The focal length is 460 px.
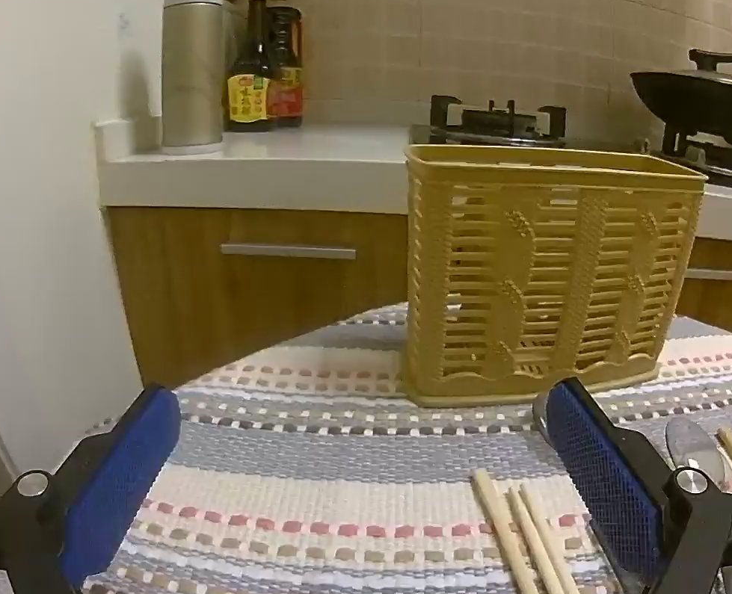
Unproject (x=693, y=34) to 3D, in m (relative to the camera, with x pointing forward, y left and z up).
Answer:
(0.751, -0.791, 0.605)

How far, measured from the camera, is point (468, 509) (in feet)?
0.646

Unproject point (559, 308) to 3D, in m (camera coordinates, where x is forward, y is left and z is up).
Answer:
(0.240, -0.108, -0.008)

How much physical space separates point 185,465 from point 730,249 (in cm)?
57.0

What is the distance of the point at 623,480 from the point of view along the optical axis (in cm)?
6.8

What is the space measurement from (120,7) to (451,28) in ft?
2.229

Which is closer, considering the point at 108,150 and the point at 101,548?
the point at 101,548

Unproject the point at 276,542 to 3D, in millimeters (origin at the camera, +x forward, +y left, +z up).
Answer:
(181, 39, -110)

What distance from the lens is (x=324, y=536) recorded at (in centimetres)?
18.5

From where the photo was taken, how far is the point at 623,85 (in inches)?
32.92

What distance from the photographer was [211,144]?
46.3 cm

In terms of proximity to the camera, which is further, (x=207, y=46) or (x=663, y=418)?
(x=207, y=46)

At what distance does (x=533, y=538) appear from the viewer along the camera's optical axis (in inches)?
6.90

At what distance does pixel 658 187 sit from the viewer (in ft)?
0.689

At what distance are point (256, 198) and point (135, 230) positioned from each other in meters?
0.157

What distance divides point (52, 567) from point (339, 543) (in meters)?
0.153

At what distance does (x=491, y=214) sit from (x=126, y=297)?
459 millimetres

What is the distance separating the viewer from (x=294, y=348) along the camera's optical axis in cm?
32.5

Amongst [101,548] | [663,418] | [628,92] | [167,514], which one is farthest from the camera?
[628,92]

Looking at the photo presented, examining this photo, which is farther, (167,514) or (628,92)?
(628,92)

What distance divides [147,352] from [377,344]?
357mm

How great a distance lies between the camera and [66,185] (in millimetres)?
381

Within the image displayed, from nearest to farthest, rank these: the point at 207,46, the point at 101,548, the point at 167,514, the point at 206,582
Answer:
the point at 101,548 < the point at 206,582 < the point at 167,514 < the point at 207,46
